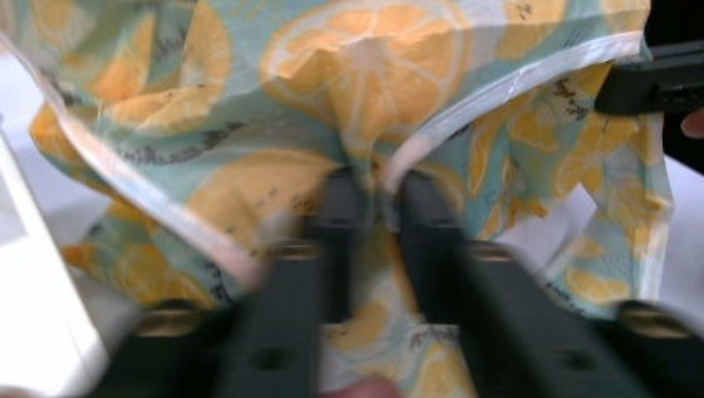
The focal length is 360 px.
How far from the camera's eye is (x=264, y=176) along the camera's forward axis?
0.102 m

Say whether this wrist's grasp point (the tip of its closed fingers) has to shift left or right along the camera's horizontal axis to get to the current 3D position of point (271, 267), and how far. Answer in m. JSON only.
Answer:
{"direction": "left", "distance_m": 0.025}

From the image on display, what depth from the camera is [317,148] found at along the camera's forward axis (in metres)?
0.107

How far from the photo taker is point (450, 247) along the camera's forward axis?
0.080m

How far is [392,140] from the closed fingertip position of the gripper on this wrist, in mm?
20

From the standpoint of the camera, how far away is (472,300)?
0.067 metres

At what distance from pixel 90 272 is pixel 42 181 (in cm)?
8.1

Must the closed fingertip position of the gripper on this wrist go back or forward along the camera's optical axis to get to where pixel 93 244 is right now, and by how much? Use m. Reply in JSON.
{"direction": "forward", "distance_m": 0.058}

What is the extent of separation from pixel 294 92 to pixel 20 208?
0.096 metres

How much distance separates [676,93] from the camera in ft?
0.499

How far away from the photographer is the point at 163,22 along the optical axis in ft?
0.380

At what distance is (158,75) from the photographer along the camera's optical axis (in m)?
0.114

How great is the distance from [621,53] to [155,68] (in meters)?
0.160

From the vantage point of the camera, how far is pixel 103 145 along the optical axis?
96mm

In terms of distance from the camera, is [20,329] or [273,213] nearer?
[273,213]

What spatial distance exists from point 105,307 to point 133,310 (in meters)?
0.013

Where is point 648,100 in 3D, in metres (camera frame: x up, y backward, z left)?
(0.044, -0.157, -0.131)

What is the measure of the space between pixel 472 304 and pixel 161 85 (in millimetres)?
110

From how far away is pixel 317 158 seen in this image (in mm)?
109

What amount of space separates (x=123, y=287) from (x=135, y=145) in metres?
0.105

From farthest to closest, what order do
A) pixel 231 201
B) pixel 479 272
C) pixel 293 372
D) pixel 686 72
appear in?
pixel 686 72 > pixel 231 201 > pixel 479 272 > pixel 293 372

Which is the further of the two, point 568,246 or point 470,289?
point 568,246

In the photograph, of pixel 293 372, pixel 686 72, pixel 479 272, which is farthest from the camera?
pixel 686 72

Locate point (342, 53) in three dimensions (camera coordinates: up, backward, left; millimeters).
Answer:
(36, -90, 2)

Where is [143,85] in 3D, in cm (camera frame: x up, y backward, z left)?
(3.6, -11.3, 6.6)

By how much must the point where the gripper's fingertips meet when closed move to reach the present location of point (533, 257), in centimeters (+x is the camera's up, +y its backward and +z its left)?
(-3.6, -12.2, -10.8)

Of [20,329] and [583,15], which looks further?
[20,329]
